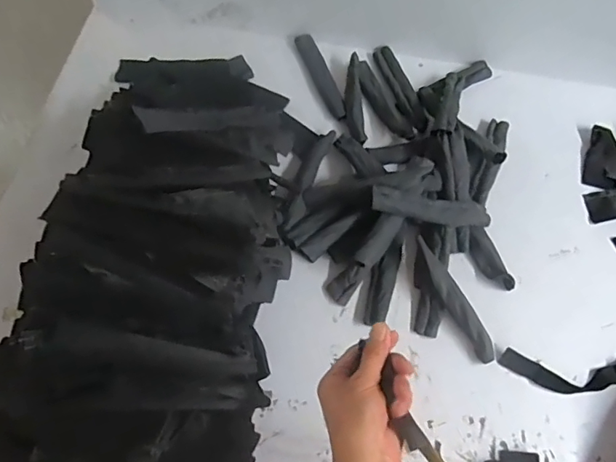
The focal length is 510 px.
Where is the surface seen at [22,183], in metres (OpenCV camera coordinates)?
(-0.415, -0.069, 0.763)

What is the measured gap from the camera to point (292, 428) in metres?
0.65

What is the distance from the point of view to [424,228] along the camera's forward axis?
0.74m

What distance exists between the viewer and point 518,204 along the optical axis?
797 millimetres

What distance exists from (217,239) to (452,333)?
1.170ft

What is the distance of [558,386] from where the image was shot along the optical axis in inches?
26.21

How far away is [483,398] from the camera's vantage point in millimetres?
670

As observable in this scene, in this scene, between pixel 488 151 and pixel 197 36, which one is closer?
pixel 488 151

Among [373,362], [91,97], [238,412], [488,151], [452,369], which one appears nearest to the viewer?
[373,362]

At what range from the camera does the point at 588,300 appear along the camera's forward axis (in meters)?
0.74

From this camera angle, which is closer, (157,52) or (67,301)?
(67,301)

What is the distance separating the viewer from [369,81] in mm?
882

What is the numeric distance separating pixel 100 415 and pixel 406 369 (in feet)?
0.93

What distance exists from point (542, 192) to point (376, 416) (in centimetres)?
54.0

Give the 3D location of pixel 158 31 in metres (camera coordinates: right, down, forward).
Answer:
(-0.271, -0.361, 0.934)

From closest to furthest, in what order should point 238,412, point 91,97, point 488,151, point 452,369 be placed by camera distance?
1. point 238,412
2. point 452,369
3. point 488,151
4. point 91,97

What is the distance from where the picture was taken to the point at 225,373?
0.51 metres

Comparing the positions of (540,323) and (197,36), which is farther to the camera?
(197,36)

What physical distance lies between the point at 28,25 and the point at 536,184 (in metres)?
2.24

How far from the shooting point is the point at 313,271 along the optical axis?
2.386ft

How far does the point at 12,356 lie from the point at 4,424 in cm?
9.1

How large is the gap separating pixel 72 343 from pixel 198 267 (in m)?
0.13

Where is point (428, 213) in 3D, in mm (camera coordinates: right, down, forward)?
(167, -24, 703)
